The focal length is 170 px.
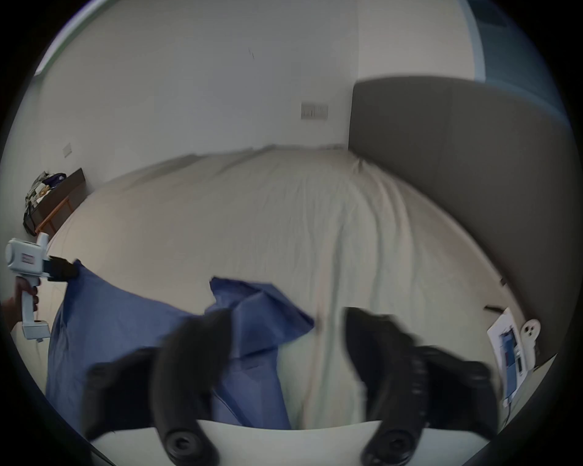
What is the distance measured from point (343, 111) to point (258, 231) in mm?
1057

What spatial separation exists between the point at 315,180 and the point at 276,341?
52.6 centimetres

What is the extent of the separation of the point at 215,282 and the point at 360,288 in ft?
0.763

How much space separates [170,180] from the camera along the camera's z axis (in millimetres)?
645

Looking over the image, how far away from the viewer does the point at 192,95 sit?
0.710 meters

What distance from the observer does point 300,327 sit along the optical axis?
0.672 feet

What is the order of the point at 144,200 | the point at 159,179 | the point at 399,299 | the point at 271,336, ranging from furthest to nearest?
the point at 159,179, the point at 144,200, the point at 399,299, the point at 271,336

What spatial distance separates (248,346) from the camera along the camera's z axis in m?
0.175

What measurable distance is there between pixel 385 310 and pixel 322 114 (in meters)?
1.135

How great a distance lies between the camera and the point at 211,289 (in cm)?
24.7

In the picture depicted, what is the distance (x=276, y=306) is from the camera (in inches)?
8.66

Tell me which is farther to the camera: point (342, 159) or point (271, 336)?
point (342, 159)

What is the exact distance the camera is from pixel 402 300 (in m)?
0.232

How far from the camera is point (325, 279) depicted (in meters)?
0.272

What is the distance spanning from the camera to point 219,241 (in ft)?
1.122

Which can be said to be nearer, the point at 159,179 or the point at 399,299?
the point at 399,299

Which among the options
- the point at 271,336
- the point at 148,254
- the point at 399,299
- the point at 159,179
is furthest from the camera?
the point at 159,179

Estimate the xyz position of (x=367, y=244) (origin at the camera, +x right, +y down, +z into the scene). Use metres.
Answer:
(0.158, 0.023, 0.338)

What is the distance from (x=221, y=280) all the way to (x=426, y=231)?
491 millimetres

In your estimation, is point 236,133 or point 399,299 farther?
point 236,133

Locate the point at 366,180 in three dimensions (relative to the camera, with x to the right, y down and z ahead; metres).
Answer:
(0.292, -0.205, 0.615)

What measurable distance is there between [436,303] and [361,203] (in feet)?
1.091

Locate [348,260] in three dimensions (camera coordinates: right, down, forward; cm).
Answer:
(10.4, 5.0, 30.4)
